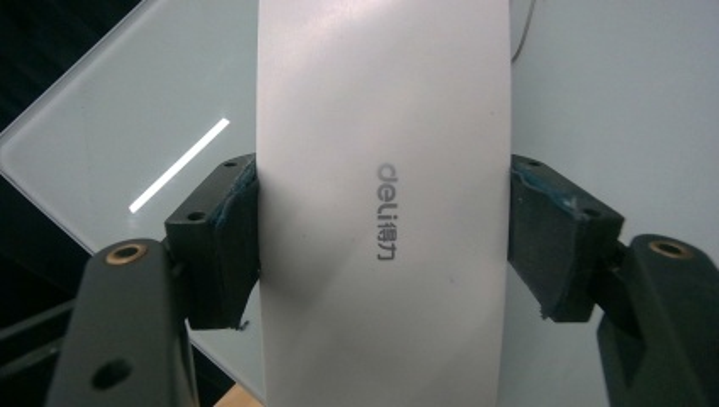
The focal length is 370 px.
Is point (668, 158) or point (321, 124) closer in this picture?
point (321, 124)

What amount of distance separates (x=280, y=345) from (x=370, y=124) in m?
0.065

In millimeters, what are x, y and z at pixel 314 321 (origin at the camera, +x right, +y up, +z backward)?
(-12, -32, -100)

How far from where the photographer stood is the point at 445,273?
99mm

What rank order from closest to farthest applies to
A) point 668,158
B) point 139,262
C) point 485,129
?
point 139,262 < point 485,129 < point 668,158

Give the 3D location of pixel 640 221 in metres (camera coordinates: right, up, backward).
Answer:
(0.204, -0.013, -0.265)

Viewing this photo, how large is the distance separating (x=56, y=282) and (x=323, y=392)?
4.080 feet

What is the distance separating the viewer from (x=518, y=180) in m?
0.095

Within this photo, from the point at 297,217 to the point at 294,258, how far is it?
0.011m

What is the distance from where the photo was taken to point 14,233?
0.976 metres

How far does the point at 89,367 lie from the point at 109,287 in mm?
17

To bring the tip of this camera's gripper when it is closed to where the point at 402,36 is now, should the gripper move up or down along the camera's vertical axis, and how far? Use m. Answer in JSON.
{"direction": "up", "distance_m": 0.041}

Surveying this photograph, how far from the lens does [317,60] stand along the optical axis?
3.93 inches

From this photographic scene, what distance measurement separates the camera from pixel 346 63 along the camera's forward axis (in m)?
0.100

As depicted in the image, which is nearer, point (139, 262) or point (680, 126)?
point (139, 262)

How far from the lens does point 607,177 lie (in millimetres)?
308

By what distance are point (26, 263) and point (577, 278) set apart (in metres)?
1.304

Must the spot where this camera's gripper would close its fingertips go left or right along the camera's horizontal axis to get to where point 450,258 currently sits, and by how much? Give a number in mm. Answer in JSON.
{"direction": "right", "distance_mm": 20}

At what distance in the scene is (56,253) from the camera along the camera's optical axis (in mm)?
1035

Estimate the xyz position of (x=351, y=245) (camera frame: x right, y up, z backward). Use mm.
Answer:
(-2, -11, -99)

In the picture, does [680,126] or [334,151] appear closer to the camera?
[334,151]

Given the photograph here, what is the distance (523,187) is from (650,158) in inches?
11.08

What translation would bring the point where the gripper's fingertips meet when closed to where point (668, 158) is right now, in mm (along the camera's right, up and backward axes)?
(236, 31, -177)

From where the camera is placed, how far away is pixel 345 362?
100 mm

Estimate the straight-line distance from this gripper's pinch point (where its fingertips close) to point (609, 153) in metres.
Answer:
0.308

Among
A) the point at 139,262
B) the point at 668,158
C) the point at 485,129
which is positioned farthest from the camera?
the point at 668,158

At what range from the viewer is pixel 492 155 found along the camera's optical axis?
98mm
